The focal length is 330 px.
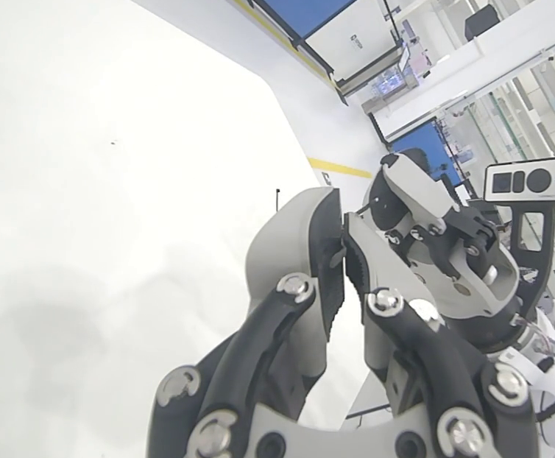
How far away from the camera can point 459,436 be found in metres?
0.056

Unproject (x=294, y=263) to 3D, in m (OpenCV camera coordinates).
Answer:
(0.007, 0.010, 0.107)

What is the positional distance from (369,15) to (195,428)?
8.656 feet

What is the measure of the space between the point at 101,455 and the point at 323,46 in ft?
8.456

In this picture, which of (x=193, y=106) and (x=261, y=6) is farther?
(x=261, y=6)

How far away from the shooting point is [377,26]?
222.2 centimetres

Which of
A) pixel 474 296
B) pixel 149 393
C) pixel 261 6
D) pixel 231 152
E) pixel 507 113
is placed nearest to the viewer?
pixel 474 296

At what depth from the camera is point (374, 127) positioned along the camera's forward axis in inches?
133.58

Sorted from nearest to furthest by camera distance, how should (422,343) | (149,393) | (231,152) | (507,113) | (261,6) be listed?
(422,343) → (149,393) → (231,152) → (261,6) → (507,113)

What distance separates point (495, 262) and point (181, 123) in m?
0.353

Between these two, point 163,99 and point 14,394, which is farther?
point 163,99

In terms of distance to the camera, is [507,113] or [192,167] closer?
[192,167]

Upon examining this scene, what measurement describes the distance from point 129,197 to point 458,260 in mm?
264

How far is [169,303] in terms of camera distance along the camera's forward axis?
0.984ft

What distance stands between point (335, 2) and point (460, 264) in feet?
7.435

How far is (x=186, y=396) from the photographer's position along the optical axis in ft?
0.254

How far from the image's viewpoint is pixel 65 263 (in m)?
0.247

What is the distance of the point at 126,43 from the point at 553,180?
425mm

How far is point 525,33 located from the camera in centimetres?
233.9

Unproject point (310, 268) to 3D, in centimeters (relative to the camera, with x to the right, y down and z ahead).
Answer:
(1.2, 1.2, 10.4)

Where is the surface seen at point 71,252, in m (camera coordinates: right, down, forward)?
(-0.133, 0.012, 0.252)

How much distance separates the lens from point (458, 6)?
323.8cm

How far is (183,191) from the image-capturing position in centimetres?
36.1
